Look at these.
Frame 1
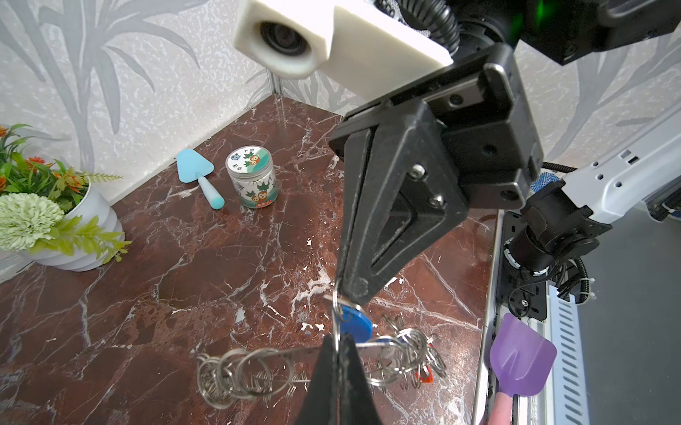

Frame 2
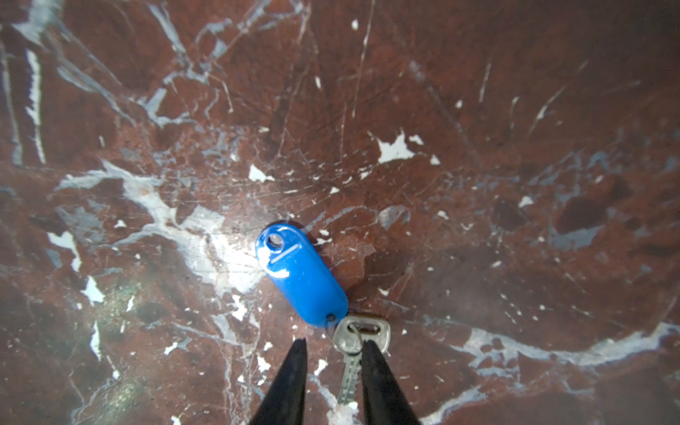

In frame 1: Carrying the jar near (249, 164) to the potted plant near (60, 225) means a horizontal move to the left in the frame.
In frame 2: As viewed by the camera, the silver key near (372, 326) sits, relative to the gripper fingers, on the right.
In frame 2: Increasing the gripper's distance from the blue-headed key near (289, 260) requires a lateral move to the right.
